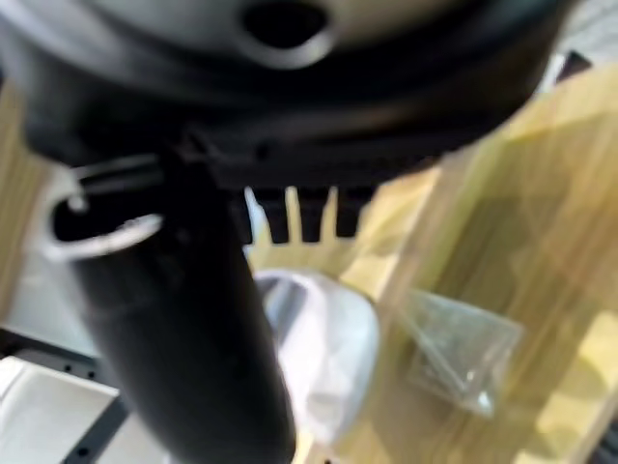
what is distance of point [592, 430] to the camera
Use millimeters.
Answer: 159 millimeters
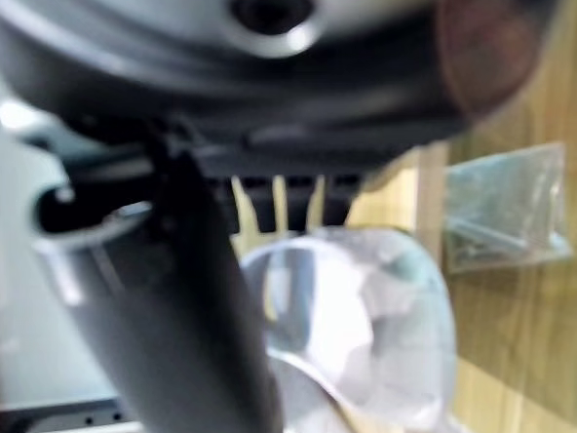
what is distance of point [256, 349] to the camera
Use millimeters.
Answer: 74 millimeters
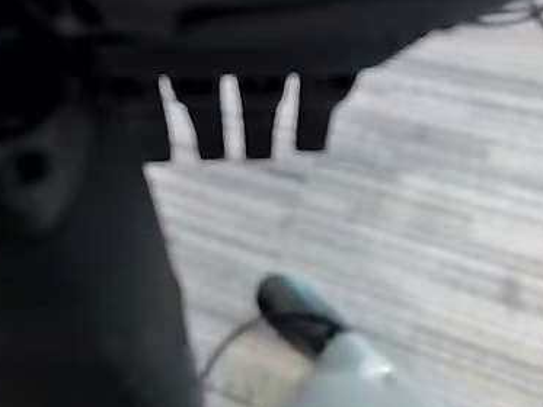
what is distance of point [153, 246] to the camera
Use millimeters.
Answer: 80 millimeters
